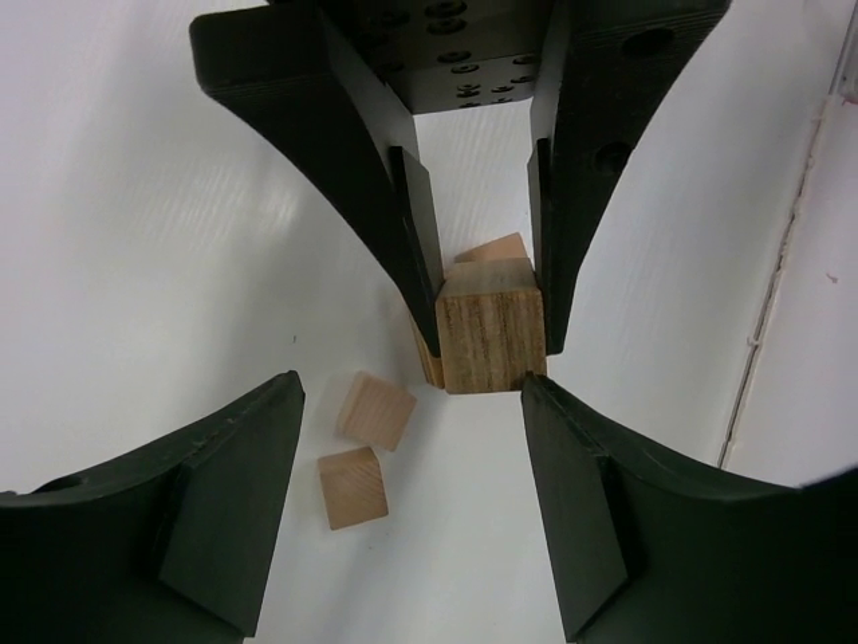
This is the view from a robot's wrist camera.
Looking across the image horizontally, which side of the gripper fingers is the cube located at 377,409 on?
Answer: Left.
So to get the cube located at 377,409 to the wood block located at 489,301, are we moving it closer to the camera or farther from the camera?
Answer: Closer.
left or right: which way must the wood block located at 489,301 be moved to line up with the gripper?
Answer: Left.
